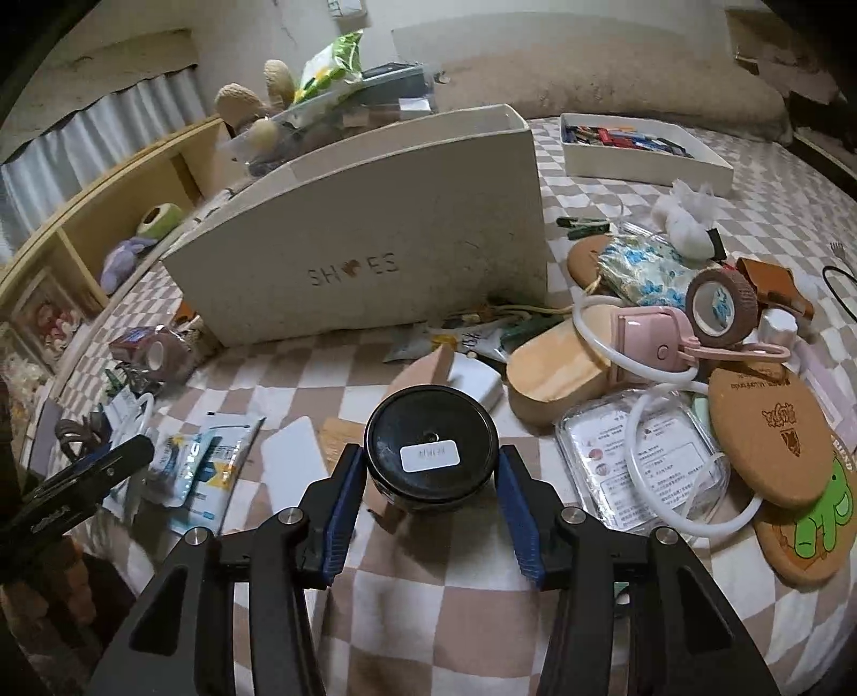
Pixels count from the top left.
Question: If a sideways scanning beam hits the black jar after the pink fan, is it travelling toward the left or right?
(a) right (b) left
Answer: b

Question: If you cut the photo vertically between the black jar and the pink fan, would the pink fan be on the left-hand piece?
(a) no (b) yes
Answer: a

